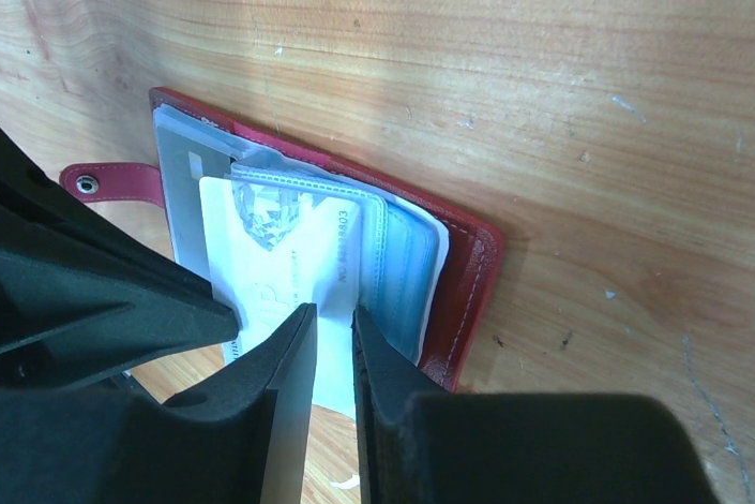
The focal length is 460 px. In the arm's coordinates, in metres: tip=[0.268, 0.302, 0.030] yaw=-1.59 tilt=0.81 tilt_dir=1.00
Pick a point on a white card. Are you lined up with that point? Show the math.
White card: at (276, 247)
Where the gripper would land if it went straight down: (339, 310)
Gap right in the picture ≈ -0.020 m
Gap up in the picture ≈ 0.019 m
Picture right, in the arm's axes = (cos(yaw), sin(yaw)) = (cos(-1.59), sin(-1.59)) = (-0.019, -1.000)
Picture up, in the arm's axes = (-sin(yaw), cos(yaw)) = (1.000, -0.019)
Move = gap right * picture right + gap up * picture up = -0.020 * (-0.019, -1.000) + 0.019 * (1.000, -0.019) = (0.019, 0.020) m
New position = tip + move = (0.268, 0.302) + (0.019, 0.020) = (0.287, 0.322) m
Length of the move = sqrt(0.019^2 + 0.020^2) = 0.028 m
Lined up (within 0.02 m)? 0.028 >= 0.02, so no
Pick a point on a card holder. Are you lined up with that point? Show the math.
Card holder: at (468, 279)
Where the gripper would land if it went straight down: (339, 310)
Gap right in the picture ≈ 0.041 m
Gap up in the picture ≈ 0.024 m
Picture right, in the arm's axes = (cos(yaw), sin(yaw)) = (cos(-1.59), sin(-1.59)) = (-0.019, -1.000)
Picture up, in the arm's axes = (-sin(yaw), cos(yaw)) = (1.000, -0.019)
Move = gap right * picture right + gap up * picture up = 0.041 * (-0.019, -1.000) + 0.024 * (1.000, -0.019) = (0.023, -0.041) m
New position = tip + move = (0.268, 0.302) + (0.023, -0.041) = (0.291, 0.261) m
Length of the move = sqrt(0.023^2 + (-0.041)^2) = 0.047 m
Lined up (within 0.02 m)? 0.047 >= 0.02, so no
